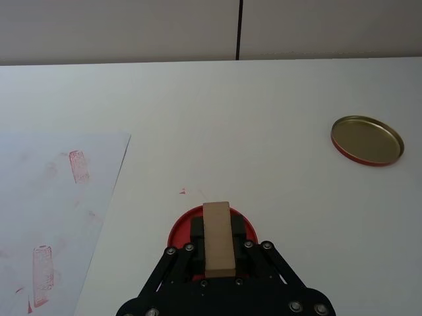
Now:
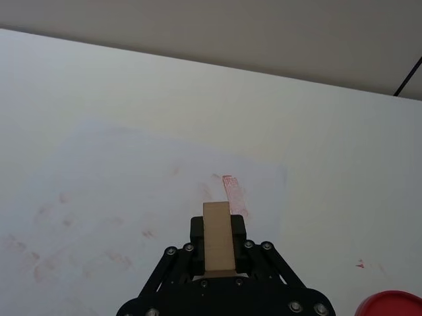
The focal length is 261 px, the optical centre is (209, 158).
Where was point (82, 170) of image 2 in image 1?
out of view
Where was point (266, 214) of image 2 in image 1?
[105, 173]
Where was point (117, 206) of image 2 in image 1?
out of view
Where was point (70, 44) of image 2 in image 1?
out of view
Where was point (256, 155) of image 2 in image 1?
[103, 129]
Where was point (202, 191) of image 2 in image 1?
[48, 168]
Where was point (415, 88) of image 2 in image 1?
[247, 49]
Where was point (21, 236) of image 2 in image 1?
out of view
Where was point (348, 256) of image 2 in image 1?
[173, 188]
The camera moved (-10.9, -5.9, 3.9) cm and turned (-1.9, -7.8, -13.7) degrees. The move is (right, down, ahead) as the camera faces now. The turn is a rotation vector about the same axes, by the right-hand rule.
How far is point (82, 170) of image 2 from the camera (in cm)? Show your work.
In image 1: out of view, so can't triangulate
Estimated depth ≈ 23.0 cm
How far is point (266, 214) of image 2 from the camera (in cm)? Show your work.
In image 1: (105, 173)
Lens distortion: small
Corrected for the turn = (105, 173) rotated by (1.9, 7.8, 13.7) degrees = (144, 144)
Shift in x = 144 - 266 = -122 px
Pixels from centre = 144 - 209 = -65 px
Depth = (focal length * move right - pixels from centre * move ahead) / shift = (261 * (-10.9) - (-65) * 3.9) / (-122) = (-2844.9 - (-253.5)) / (-122) = -2591.4 / (-122) = 21.2 cm
